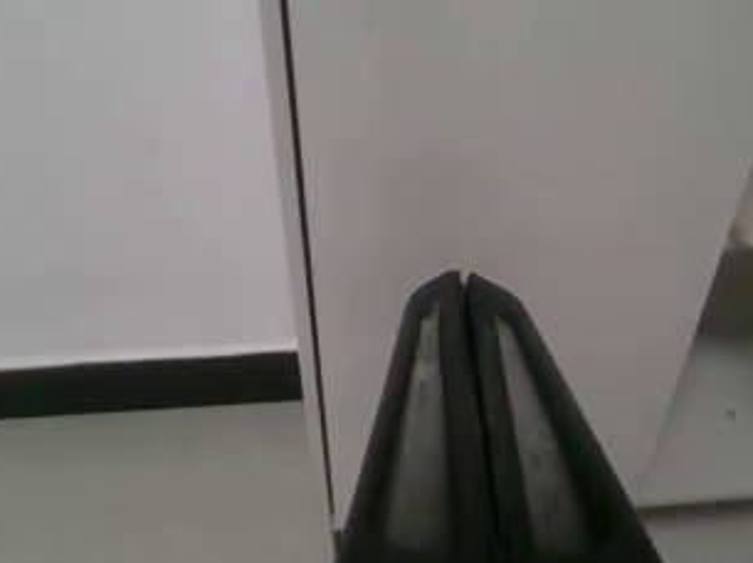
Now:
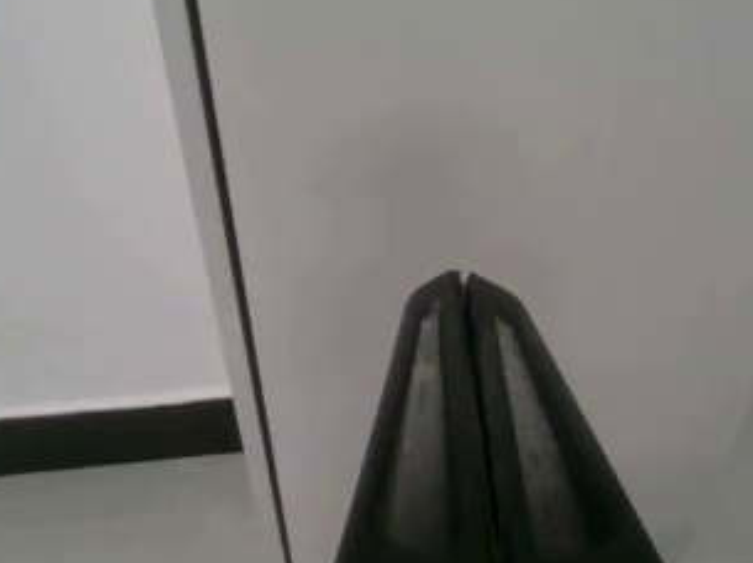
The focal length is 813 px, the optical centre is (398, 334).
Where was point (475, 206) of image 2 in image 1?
[476, 181]
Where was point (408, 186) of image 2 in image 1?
[430, 166]
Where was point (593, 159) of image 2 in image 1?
[560, 150]
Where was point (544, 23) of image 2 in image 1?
[524, 58]
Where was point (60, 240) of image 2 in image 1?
[140, 211]
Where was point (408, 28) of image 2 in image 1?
[433, 60]
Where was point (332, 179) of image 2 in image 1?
[378, 160]
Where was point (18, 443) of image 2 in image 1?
[93, 385]
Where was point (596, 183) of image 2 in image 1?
[562, 167]
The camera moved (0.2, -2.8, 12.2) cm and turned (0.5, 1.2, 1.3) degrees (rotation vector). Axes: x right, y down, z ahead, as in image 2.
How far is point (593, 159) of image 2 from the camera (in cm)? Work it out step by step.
In image 1: (560, 150)
Lens distortion: small
Without the rotation = (560, 150) rotated by (-0.5, -1.2, -1.3) degrees = (538, 155)
Parallax in x = 538 - 593 = -55 px
Pixels from centre = 538 - 398 = 140 px
Depth = (focal length × move right - pixels from centre × move ahead) / parallax = (813 × 0.2 - 140 × 12.2) / (-55) = (162.6 - 1708) / (-55) = -1545.4 / (-55) = 28.1 cm
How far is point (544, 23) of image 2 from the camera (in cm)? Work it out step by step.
In image 1: (524, 58)
Lens distortion: small
Without the rotation = (524, 58) rotated by (-0.5, -1.2, -1.3) degrees = (500, 64)
Parallax in x = 500 - 544 = -44 px
Pixels from centre = 500 - 398 = 102 px
Depth = (focal length × move right - pixels from centre × move ahead) / parallax = (813 × 0.2 - 102 × 12.2) / (-44) = (162.6 - 1244.4) / (-44) = -1081.8 / (-44) = 24.6 cm
